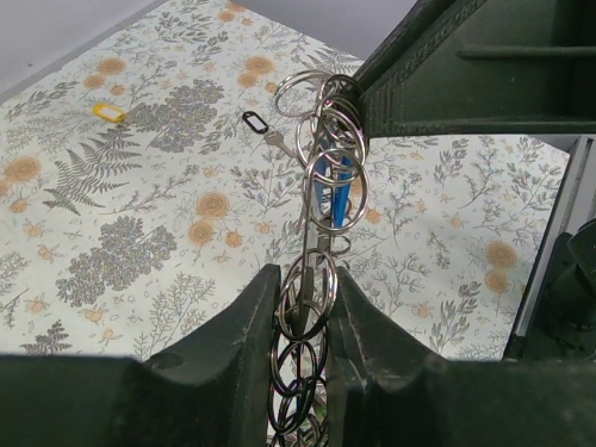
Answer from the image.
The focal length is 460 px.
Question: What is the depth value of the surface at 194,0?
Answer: 81.6 centimeters

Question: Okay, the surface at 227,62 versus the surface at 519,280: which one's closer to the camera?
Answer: the surface at 519,280

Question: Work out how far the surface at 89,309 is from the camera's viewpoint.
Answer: 47.7 centimeters

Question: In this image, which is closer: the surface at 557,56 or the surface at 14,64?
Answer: the surface at 557,56

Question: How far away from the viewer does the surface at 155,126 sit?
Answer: 63.0 centimeters

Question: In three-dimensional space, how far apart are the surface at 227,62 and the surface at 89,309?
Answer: 43.1 centimeters

